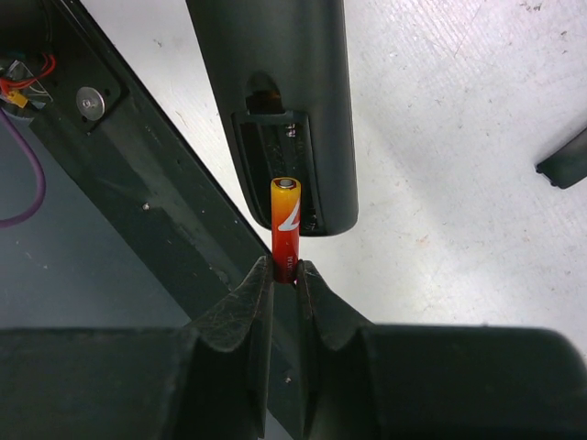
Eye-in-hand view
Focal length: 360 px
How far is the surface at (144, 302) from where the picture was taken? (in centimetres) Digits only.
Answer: 41.7
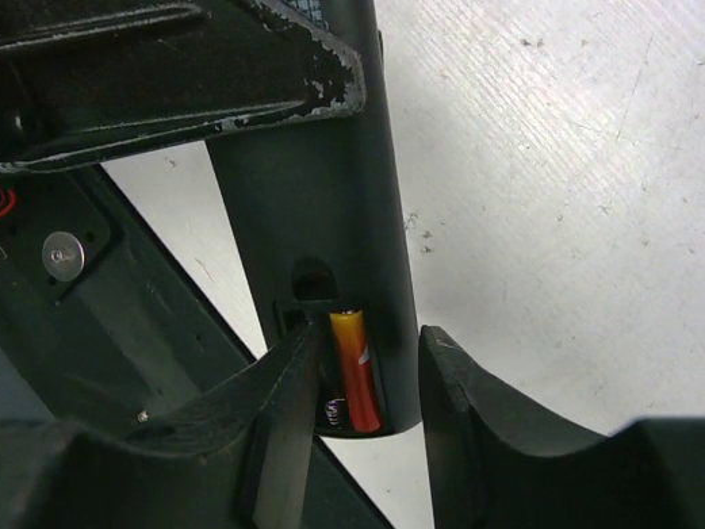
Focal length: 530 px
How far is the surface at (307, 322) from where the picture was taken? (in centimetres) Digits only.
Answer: 14.5
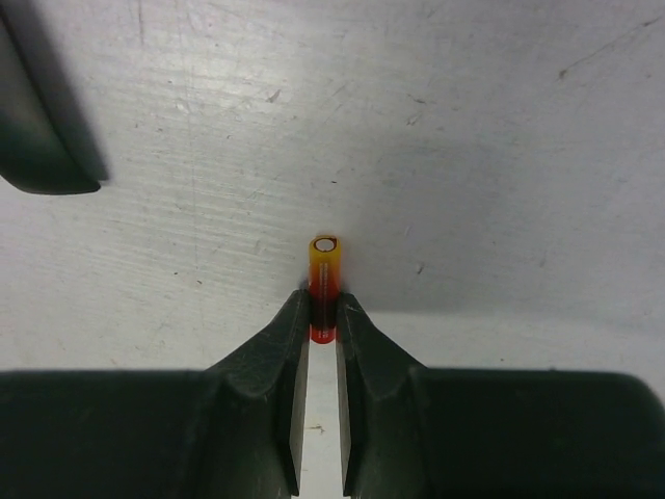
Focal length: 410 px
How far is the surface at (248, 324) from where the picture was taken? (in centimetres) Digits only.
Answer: 16.2
